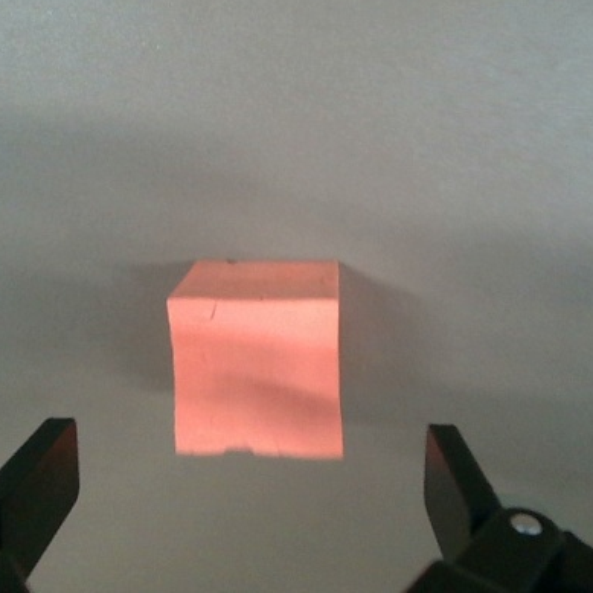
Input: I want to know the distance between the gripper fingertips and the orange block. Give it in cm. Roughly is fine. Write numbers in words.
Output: five centimetres
